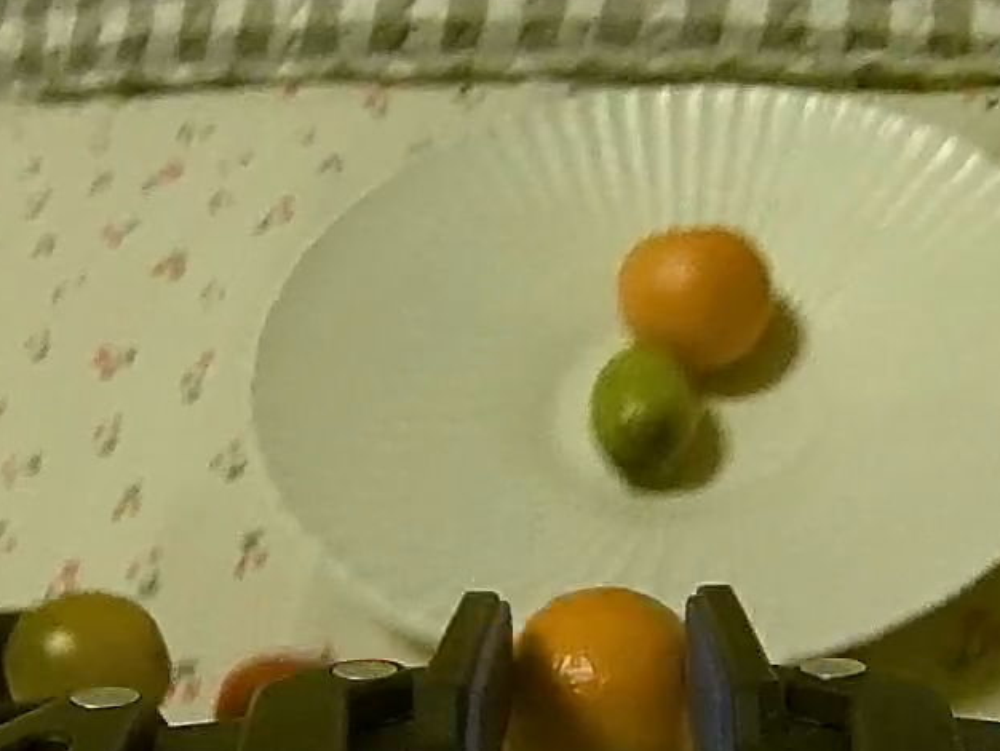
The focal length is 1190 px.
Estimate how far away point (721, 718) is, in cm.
10.2
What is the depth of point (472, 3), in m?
0.448
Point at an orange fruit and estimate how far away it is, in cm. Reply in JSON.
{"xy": [598, 659], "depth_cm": 12.7}
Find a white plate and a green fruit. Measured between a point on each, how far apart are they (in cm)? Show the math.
White plate: pixel (438, 341), depth ≈ 32.1 cm
Green fruit: pixel (642, 390), depth ≈ 28.5 cm
Offset across the image ≈ 5.5 cm
Depth offset = 32.1 − 28.5 = 3.6 cm
Straight-line distance = √(offset across the image² + depth offset²) = √(5.5² + 3.6²) = 6.6 cm
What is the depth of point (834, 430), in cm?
29.8
